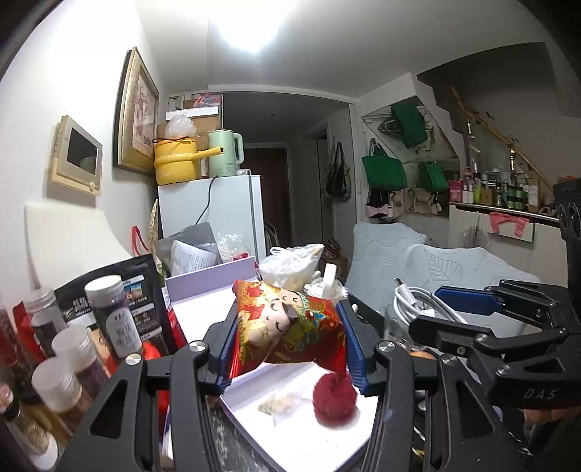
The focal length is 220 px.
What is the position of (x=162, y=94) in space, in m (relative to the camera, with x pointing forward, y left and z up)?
(1.068, 0.853, 1.017)

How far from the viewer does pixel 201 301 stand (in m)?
0.451

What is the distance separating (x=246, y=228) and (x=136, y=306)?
798 mm

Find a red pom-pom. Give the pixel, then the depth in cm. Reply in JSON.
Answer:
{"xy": [334, 401], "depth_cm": 28.0}

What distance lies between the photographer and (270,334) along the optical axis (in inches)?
3.16

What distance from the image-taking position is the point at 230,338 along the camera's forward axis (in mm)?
80

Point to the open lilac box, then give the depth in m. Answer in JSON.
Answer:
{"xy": [203, 280], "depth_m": 0.468}

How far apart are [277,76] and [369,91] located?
864mm

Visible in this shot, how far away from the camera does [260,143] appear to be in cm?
368.9

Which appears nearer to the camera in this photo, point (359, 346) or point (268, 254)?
point (359, 346)

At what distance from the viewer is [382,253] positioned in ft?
3.073

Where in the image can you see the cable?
(418, 301)

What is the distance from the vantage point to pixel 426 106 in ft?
3.970

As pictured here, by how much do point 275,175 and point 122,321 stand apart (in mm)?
3923

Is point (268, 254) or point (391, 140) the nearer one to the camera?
point (268, 254)

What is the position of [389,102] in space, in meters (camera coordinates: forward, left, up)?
(1.439, -0.834, 1.190)

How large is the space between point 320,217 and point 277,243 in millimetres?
2204

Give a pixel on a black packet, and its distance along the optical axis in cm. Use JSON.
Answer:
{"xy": [146, 306], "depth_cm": 33.5}

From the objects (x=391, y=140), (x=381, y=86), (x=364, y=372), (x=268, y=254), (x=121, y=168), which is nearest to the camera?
(x=364, y=372)

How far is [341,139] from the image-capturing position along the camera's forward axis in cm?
220.1

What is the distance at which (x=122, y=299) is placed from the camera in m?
0.222
